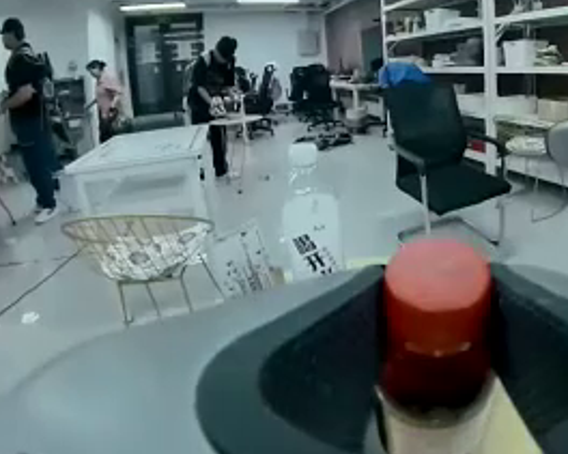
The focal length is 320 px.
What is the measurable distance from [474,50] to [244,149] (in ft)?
11.309

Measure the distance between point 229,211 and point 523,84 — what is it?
9.987 ft

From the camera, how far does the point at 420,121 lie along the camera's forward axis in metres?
1.699

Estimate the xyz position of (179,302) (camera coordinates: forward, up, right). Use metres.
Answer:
(1.936, -0.408, -0.560)

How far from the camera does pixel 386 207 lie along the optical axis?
8.579ft

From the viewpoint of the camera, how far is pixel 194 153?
60.70 inches

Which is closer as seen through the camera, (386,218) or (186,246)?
(186,246)

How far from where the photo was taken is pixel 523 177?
2.375 m

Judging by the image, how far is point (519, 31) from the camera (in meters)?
2.124

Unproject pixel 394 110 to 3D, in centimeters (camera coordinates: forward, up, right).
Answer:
(170.6, 64.4, 60.2)

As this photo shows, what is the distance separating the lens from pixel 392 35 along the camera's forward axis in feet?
11.436

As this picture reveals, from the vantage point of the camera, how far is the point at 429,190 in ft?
5.242

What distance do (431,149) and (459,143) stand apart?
20.0 centimetres

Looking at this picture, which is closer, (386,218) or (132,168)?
(132,168)

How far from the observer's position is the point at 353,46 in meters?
4.900

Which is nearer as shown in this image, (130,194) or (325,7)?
(130,194)

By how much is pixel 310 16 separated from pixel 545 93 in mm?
4352
